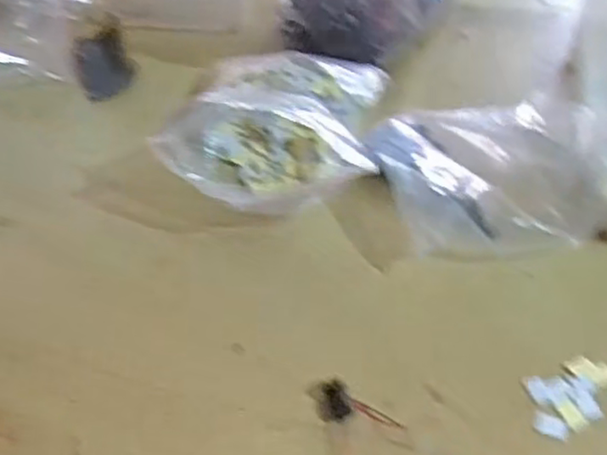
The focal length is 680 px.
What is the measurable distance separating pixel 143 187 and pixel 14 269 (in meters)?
0.105

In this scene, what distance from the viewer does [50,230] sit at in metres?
0.464

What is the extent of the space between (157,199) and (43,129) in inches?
4.99

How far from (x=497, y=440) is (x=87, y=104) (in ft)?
1.313

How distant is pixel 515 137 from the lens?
473mm

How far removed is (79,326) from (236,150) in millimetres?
171

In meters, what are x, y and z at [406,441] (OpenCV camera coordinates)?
(0.054, 0.112, 0.355)

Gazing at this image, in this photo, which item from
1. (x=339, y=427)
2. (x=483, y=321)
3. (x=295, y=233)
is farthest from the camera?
(x=295, y=233)

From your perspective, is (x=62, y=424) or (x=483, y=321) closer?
(x=62, y=424)

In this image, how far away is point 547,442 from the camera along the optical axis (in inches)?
14.14

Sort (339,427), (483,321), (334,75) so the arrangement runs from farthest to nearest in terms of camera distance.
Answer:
1. (334,75)
2. (483,321)
3. (339,427)

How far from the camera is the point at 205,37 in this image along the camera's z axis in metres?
0.609

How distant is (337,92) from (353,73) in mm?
32

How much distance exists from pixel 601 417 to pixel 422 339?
0.103m

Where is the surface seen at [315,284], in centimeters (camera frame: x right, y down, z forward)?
(0.8, 3.6, 43.1)

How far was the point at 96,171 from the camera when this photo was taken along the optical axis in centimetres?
50.5

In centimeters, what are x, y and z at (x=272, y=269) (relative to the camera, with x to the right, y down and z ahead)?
(-2.0, 2.7, 43.7)

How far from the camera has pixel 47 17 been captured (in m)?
0.627

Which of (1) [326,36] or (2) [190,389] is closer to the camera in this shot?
(2) [190,389]

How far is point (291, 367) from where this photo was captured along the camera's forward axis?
15.31 inches

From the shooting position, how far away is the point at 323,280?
43.3 centimetres

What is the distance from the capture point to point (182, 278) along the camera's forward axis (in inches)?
17.00

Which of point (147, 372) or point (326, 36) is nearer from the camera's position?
point (147, 372)
